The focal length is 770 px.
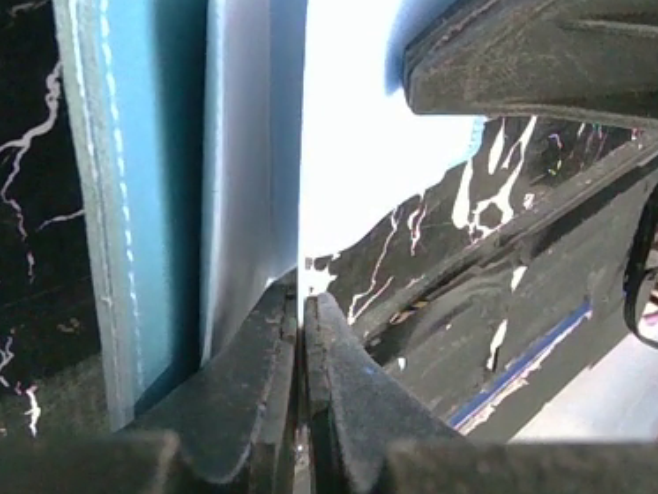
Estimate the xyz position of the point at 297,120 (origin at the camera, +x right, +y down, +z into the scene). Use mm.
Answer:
(-6, -25, 149)

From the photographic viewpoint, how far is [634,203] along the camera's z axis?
15.19 inches

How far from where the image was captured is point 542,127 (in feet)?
0.857

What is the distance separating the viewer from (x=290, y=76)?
0.473 ft

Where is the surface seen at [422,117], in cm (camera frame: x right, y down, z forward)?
(2.3, -3.2, 18.5)

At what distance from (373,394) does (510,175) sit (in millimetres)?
180

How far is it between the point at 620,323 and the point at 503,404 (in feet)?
0.426

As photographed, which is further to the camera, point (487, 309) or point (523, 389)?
point (523, 389)

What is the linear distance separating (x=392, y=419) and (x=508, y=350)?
0.272 metres

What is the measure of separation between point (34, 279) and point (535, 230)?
222 mm

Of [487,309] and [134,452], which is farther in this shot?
[487,309]

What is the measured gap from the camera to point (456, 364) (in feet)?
1.014

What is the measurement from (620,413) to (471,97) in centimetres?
47.8

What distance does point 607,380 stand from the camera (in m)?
0.503

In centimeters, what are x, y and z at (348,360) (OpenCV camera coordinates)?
(0.3, 1.5, 10.5)

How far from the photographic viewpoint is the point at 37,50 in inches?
4.55

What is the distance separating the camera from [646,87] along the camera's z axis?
0.535ft

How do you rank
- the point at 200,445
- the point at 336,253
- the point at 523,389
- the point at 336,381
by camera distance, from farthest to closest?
the point at 523,389 → the point at 336,253 → the point at 336,381 → the point at 200,445

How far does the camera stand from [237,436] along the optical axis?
0.256 ft

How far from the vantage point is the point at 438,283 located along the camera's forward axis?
26.3 centimetres

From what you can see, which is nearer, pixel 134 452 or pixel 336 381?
pixel 134 452

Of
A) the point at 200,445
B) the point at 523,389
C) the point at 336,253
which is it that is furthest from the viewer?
the point at 523,389

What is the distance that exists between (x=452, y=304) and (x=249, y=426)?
0.208m
